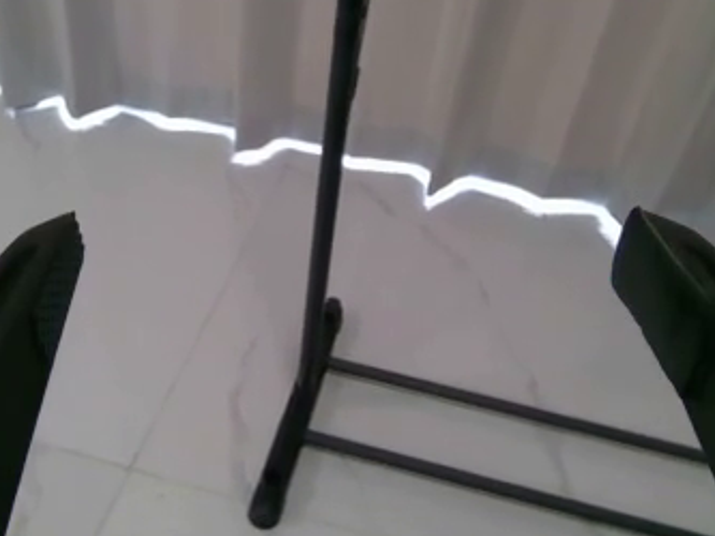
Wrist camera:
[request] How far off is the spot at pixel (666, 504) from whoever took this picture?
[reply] The spot at pixel (666, 504) sits about 38.6 inches away.
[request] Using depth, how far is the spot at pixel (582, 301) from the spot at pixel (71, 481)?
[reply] I get 35.5 inches.
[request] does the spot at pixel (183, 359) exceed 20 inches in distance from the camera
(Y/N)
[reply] Y
